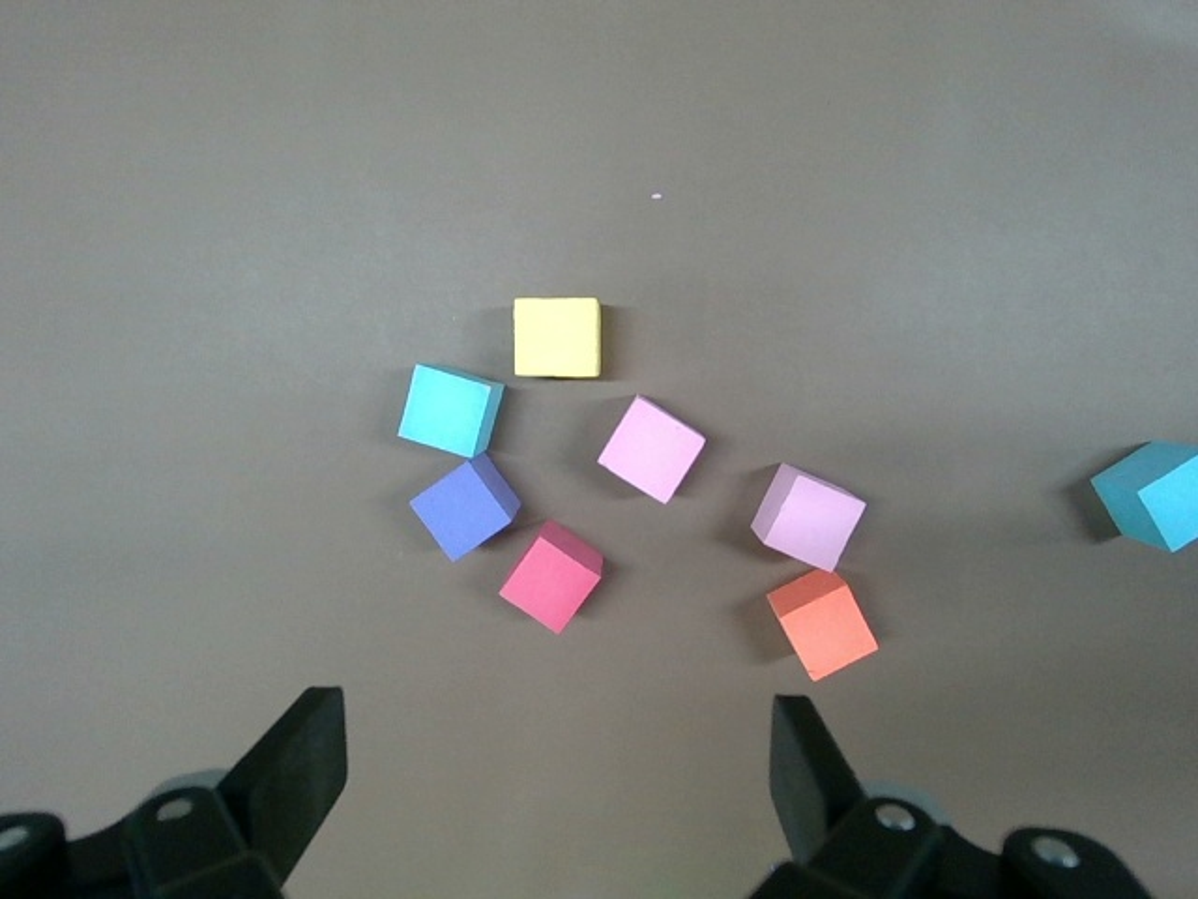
how wide the pale pink block at (809,515) is, in inches?

2.8in.

Width of the light blue block at (452,407) please. (in inches)

2.6in.

What's the grasp width for the yellow block at (558,328), in inches?

2.5in.

Determine the distance from the light blue block at (452,407) to the pale pink block at (809,515). (in inches)

11.5in.

